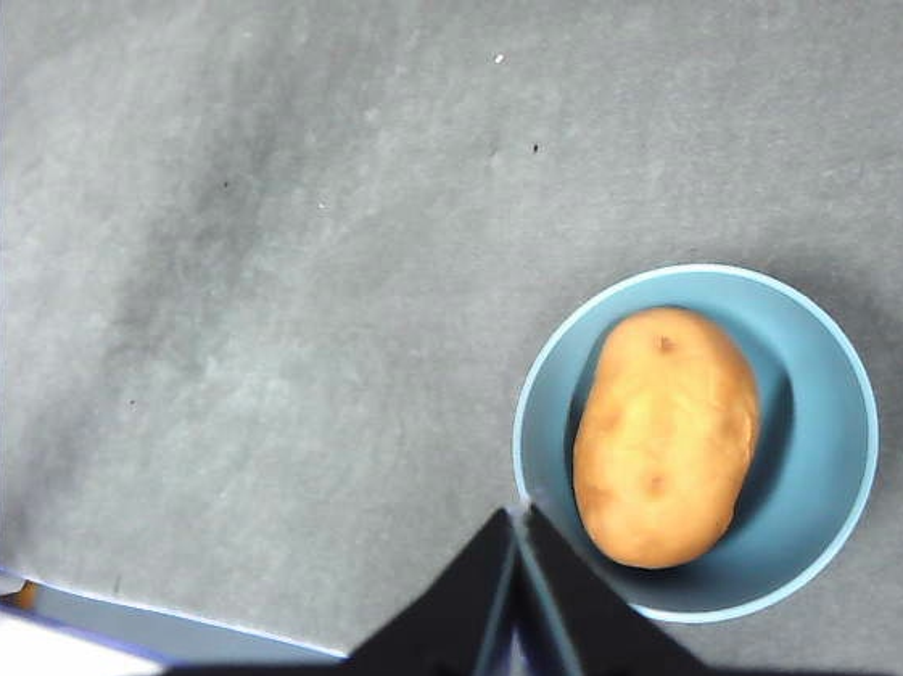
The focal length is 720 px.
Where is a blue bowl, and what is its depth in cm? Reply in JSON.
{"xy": [812, 470], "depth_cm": 25.2}
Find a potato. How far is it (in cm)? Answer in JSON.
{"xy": [665, 438], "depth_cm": 23.4}
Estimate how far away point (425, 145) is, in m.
0.397
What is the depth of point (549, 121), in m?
0.366
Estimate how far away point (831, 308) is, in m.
0.287
